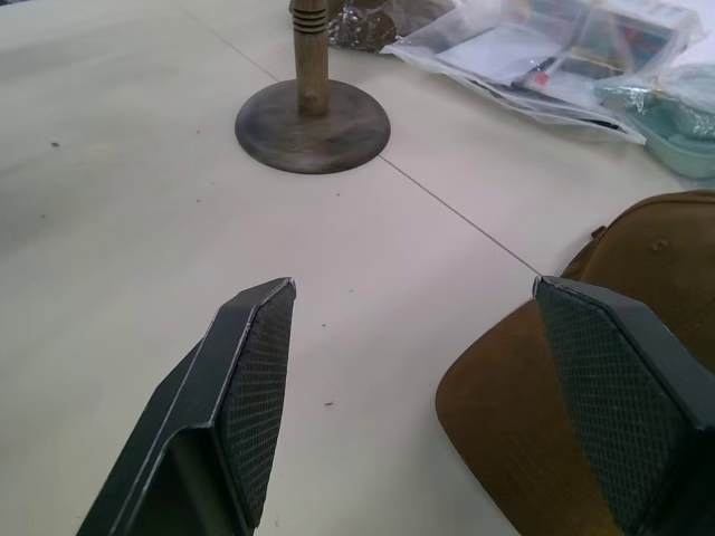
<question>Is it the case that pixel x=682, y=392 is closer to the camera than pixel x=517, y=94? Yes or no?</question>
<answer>yes</answer>
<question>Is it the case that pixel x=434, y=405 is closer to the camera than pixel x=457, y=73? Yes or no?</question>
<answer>yes</answer>
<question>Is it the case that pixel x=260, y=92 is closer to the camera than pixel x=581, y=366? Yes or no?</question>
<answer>no</answer>
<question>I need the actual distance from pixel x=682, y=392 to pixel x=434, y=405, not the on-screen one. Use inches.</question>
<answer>8.3 in</answer>
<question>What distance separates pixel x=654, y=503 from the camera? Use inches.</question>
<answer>2.5 in</answer>
